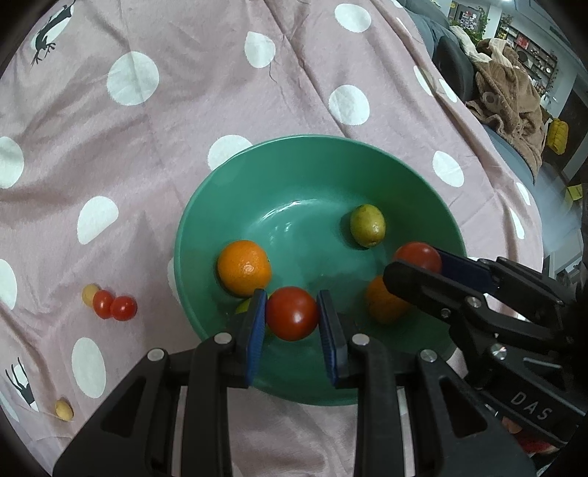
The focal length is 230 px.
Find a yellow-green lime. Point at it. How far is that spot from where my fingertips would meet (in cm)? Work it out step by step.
Where the fingertips would meet: pixel (293, 298), depth ≈ 13.1 cm
Yellow-green lime: pixel (368, 225), depth ≈ 20.1 cm
Ahead = object depth − fingertip depth = 20.1 − 13.1 = 7.0 cm
Right of the fingertips ≈ 6.9 cm
Down from the fingertips ≈ -4.9 cm
Total distance = √(ahead² + right² + down²) = √(7.0² + 6.9² + (-4.9)²) = 11.0 cm
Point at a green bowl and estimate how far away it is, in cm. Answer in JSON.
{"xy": [221, 206], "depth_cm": 17.3}
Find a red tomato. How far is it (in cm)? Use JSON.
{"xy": [292, 313], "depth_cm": 10.4}
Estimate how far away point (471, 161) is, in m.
0.303
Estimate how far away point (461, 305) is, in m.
0.068
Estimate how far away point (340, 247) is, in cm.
21.9
